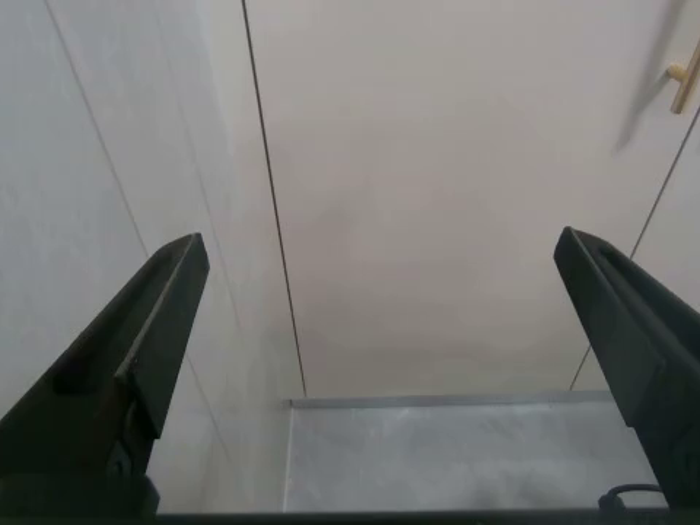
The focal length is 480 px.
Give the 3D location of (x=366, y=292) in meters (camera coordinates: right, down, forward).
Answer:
(0.021, 0.037, 0.592)

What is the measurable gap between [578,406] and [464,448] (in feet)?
0.719

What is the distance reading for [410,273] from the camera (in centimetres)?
57.5

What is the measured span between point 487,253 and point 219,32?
365mm

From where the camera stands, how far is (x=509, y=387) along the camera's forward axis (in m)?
0.748

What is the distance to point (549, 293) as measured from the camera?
612 mm

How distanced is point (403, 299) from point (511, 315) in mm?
154

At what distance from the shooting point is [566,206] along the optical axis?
0.523 m

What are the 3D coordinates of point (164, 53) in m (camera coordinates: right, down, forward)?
(-0.127, -0.143, 0.325)

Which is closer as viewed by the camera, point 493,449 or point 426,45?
point 426,45

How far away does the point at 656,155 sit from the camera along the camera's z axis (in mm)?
485

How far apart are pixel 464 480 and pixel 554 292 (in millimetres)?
325

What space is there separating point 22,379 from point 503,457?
28.05 inches

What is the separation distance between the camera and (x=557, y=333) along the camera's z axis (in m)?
0.670

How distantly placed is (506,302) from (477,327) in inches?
2.17

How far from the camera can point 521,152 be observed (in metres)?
0.476

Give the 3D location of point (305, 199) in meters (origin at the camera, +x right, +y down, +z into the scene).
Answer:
(-0.046, -0.066, 0.497)

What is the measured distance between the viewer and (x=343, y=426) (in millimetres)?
771

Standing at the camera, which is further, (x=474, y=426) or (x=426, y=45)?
(x=474, y=426)

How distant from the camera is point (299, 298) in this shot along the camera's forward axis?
591 mm

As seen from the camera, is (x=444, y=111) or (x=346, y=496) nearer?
(x=444, y=111)
